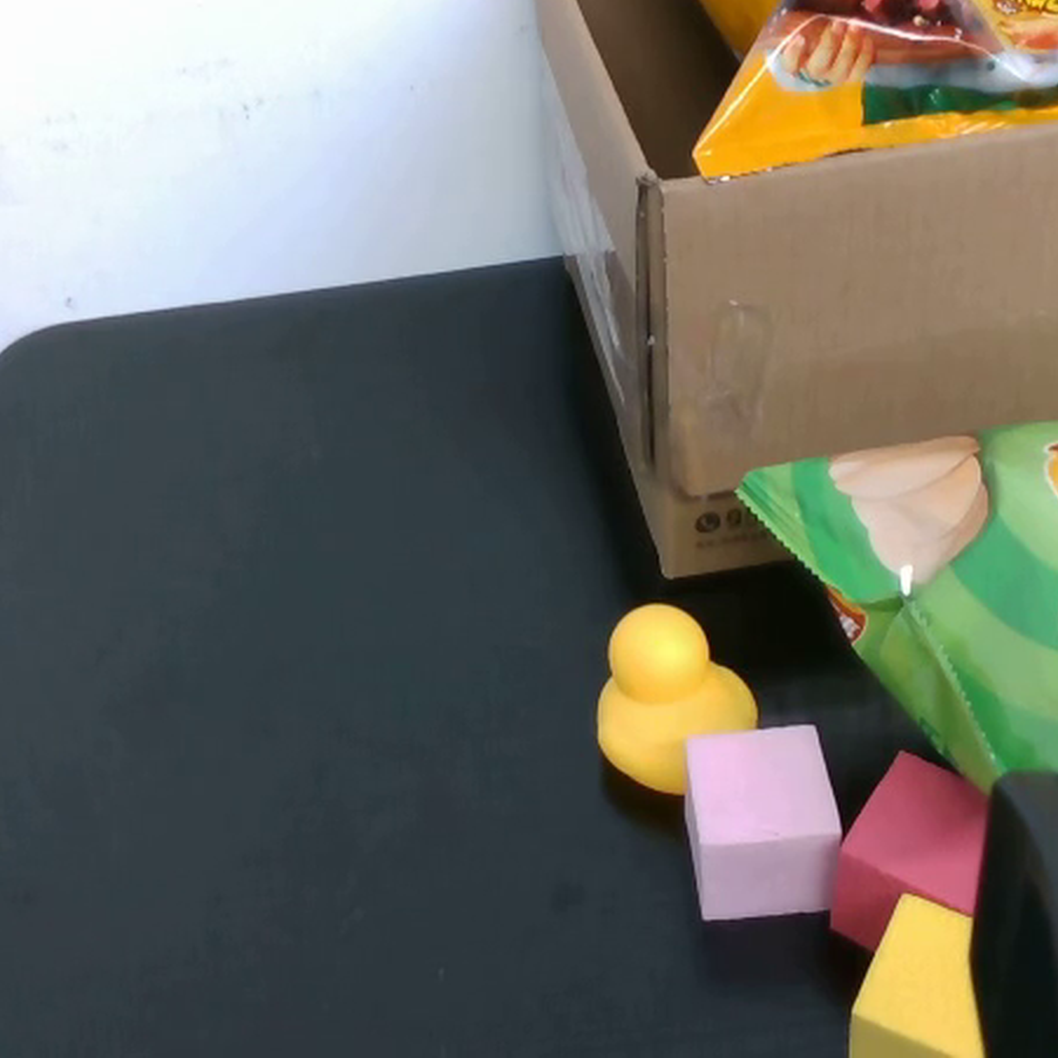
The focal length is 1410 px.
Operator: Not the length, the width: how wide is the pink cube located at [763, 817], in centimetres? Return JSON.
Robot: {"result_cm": 3.8}
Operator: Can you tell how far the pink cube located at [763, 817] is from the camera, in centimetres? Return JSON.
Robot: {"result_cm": 36.7}
